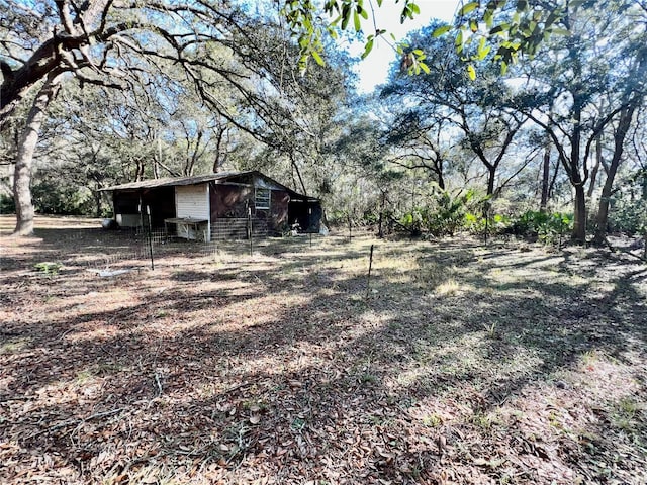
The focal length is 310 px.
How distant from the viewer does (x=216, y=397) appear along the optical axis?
8.07 ft

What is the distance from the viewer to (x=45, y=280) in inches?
224

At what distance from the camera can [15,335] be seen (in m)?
3.36

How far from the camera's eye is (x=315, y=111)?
23.9 ft

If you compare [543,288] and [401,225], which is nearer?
[543,288]

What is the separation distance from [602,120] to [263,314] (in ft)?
43.3

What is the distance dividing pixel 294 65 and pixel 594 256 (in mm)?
10504

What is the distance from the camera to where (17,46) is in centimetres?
838

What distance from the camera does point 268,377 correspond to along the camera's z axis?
9.11 ft

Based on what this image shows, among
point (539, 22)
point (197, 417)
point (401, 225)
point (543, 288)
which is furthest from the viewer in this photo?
point (401, 225)

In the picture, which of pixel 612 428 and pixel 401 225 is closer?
pixel 612 428

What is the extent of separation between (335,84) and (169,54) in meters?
5.27

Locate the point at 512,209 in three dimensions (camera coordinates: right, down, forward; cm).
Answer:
(1234, -215, 2023)

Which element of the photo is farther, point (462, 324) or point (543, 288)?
point (543, 288)

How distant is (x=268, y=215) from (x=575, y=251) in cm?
1183

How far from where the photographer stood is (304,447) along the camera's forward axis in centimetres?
200

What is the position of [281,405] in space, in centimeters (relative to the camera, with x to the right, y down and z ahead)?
(-33, 127, 240)

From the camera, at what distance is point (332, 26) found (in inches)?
67.4

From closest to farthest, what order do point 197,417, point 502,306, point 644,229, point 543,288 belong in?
1. point 197,417
2. point 502,306
3. point 543,288
4. point 644,229

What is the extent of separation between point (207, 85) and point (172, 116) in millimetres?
2986

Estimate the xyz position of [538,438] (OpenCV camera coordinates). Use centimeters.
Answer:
(150, 136, 215)

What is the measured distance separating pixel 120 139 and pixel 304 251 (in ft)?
38.4

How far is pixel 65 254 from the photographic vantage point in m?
8.47
